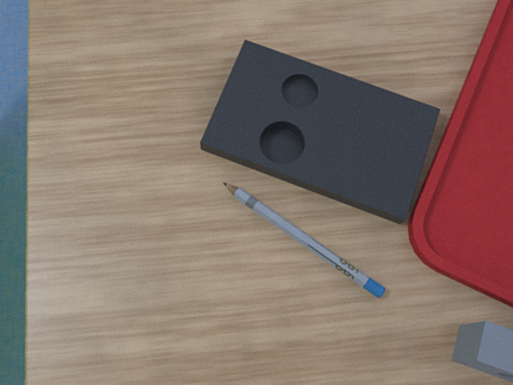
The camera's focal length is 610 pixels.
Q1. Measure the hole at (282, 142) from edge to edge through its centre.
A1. 3.3 centimetres.

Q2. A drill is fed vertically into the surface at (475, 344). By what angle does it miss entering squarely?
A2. 90°.

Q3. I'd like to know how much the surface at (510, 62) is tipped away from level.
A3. 0°.

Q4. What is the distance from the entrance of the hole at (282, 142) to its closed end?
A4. 1.4 centimetres.

